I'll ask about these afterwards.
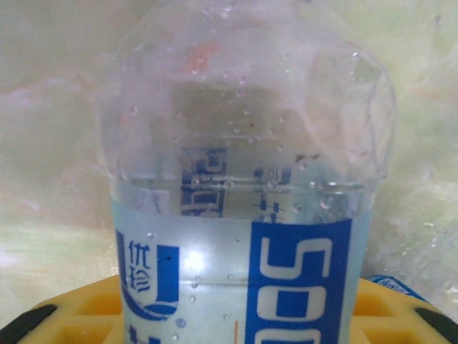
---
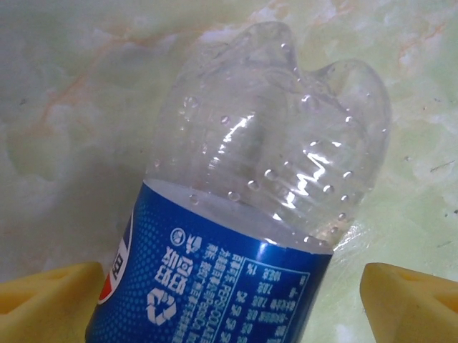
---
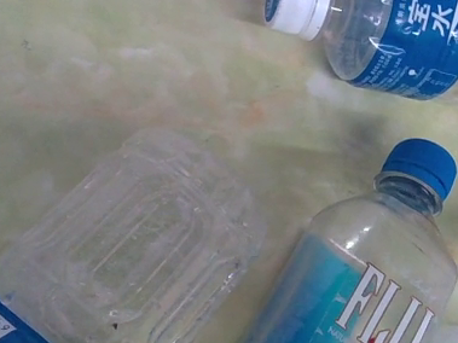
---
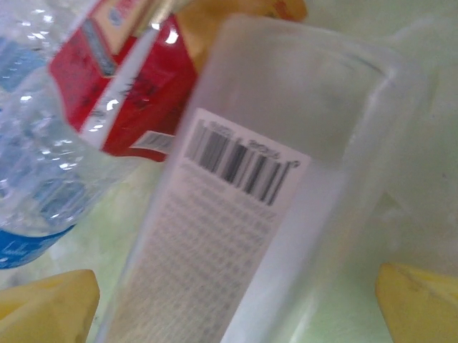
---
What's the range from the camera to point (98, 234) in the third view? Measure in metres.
Estimated at 0.136 metres.
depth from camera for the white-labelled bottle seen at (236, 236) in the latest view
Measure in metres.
0.064 metres or so.
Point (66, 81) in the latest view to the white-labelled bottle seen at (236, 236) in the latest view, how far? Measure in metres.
About 0.088 metres, straight-line.
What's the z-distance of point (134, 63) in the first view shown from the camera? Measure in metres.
About 0.099 metres.
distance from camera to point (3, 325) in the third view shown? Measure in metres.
Approximately 0.122 metres.
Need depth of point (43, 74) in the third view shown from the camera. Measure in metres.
Roughly 0.204 metres from the viewpoint.
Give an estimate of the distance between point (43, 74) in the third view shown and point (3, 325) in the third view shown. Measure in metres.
Just about 0.115 metres.
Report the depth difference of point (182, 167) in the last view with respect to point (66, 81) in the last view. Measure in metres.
I'd say -0.029 metres.
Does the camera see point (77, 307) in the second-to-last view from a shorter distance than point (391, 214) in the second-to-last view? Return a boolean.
true
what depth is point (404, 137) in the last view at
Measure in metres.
0.099 metres.
